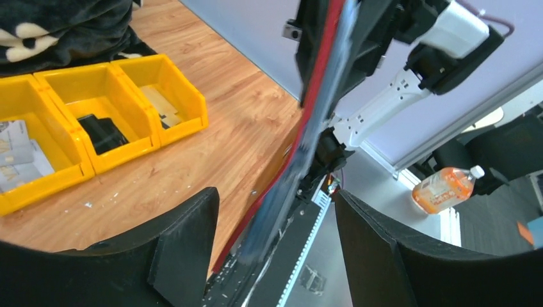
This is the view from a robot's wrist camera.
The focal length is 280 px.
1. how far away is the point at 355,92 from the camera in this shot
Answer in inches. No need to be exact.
roughly 35 in
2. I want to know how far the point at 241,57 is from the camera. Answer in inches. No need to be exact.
roughly 34 in
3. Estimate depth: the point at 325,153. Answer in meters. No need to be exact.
roughly 0.63 m
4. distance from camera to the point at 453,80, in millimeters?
roughly 465 mm
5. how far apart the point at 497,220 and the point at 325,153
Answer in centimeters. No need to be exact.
roughly 316 cm
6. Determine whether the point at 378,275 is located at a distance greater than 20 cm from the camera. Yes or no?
no
